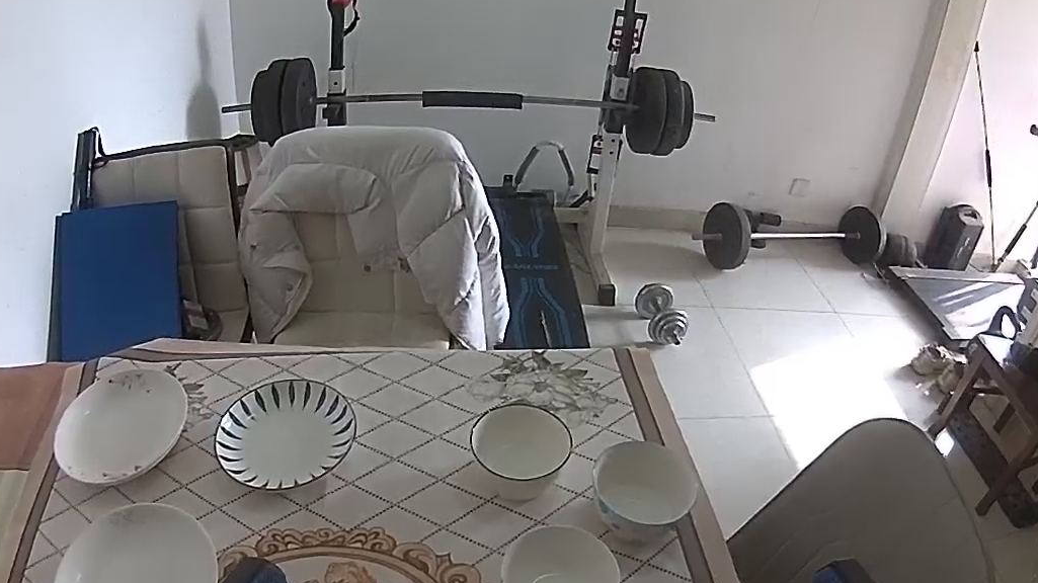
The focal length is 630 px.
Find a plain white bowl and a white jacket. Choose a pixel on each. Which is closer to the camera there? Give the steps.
Plain white bowl: at (561, 575), depth ~ 64.2 cm
White jacket: at (409, 191), depth ~ 125.5 cm
Depths: 64.2 < 125.5
Answer: plain white bowl
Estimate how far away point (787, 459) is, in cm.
180.6
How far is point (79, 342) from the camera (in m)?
1.084
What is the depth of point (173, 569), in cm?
56.6
